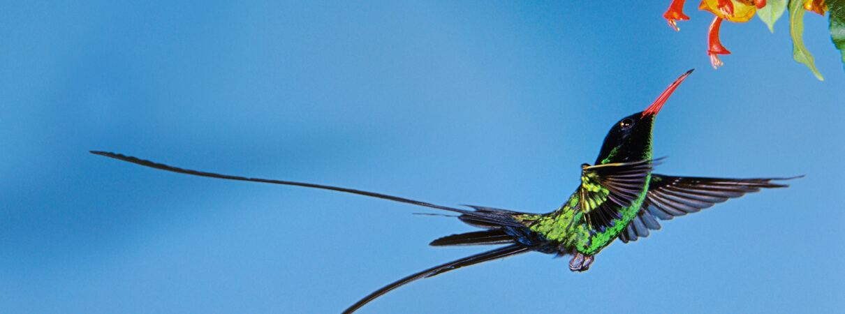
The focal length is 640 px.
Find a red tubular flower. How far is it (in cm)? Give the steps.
Position in the image: (716, 44)
Endpoints: (716, 17), (716, 68)
Size in the image = 68 - 17 = 51 px
True size: about 1.8 cm
Depth = focal length * true size / size in the image = 640 * 1.8 / 51 = 22.6 cm
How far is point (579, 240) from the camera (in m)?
0.238
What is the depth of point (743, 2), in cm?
20.6
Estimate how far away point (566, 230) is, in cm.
24.1
